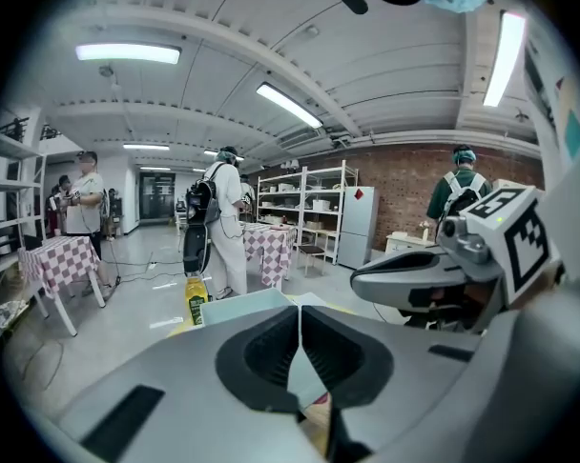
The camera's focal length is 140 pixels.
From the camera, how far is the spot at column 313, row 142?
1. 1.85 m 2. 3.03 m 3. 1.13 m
2. 3.03 m
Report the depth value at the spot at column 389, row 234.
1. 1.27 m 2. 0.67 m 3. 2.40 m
3. 2.40 m
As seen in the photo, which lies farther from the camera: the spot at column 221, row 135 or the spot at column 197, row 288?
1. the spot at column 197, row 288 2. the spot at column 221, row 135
2. the spot at column 221, row 135
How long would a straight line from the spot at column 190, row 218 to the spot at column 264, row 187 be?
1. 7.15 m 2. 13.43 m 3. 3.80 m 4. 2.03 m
3. 3.80 m
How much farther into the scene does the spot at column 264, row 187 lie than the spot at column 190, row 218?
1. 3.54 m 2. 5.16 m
1. 3.54 m
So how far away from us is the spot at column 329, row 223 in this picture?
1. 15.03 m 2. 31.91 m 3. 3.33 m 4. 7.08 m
3. 3.33 m
